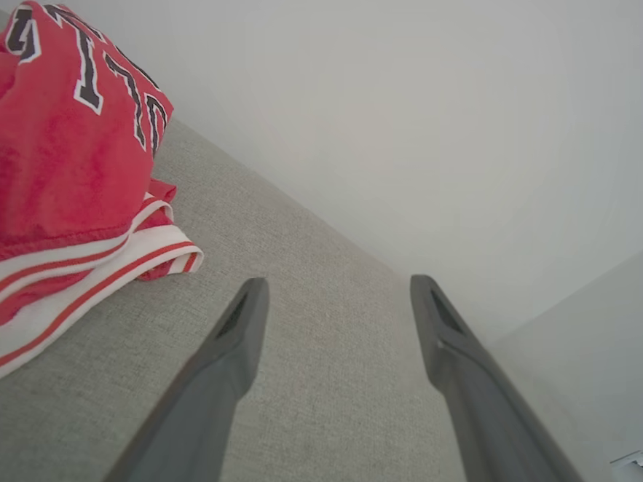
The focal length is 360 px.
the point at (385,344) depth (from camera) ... 32.8 centimetres.
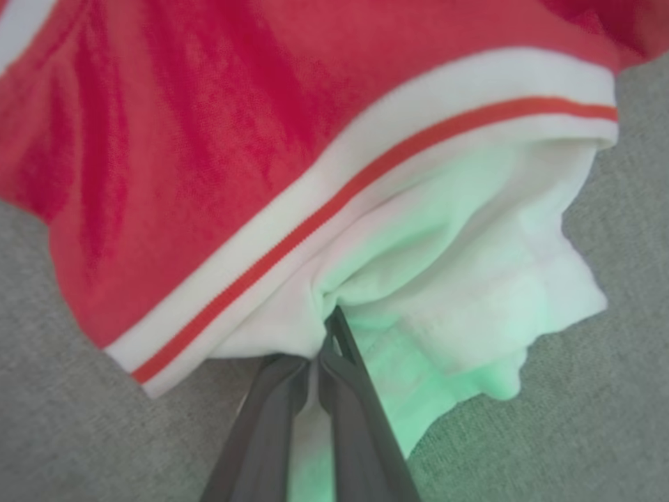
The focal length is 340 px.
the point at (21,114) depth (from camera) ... 6.8 centimetres.
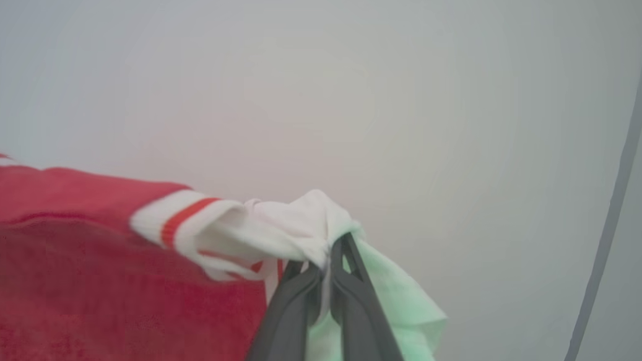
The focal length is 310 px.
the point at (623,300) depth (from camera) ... 28.7 centimetres.
